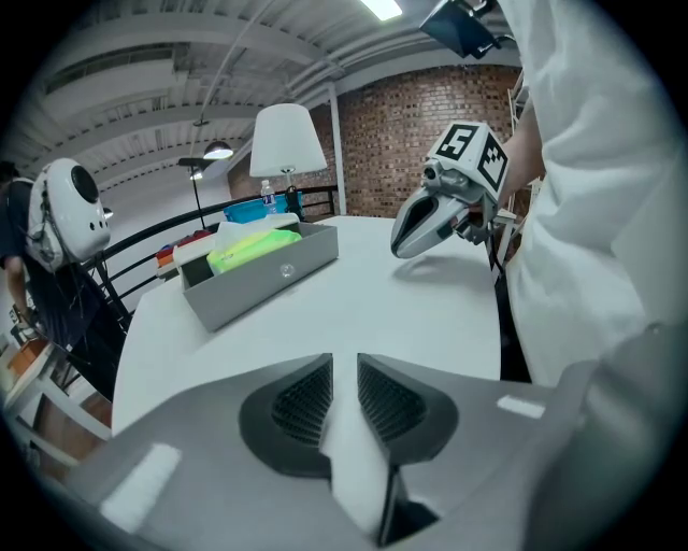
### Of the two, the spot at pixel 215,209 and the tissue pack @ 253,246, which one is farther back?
spot at pixel 215,209

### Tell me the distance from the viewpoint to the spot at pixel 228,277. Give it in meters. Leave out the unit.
0.149

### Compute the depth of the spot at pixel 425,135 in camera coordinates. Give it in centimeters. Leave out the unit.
140.9

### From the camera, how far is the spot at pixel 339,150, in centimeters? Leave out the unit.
209.4

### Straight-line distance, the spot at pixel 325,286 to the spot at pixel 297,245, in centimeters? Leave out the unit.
6.7

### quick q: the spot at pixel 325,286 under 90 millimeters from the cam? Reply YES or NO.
NO

